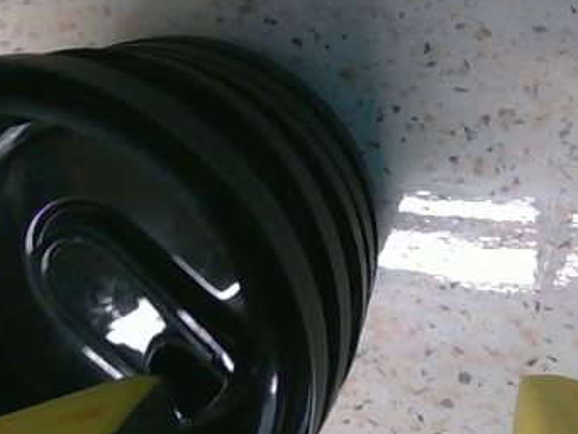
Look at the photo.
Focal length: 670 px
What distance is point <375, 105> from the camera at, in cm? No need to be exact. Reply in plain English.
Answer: Somewhere near 15 cm.
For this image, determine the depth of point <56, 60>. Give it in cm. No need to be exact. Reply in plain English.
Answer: Point <56, 60> sits about 10 cm away.
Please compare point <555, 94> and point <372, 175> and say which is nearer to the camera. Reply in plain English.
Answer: Point <555, 94> is in front.
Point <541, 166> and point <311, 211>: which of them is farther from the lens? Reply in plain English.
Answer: Point <541, 166> is the more distant one.
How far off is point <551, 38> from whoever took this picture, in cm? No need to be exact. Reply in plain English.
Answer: 13 cm, roughly.
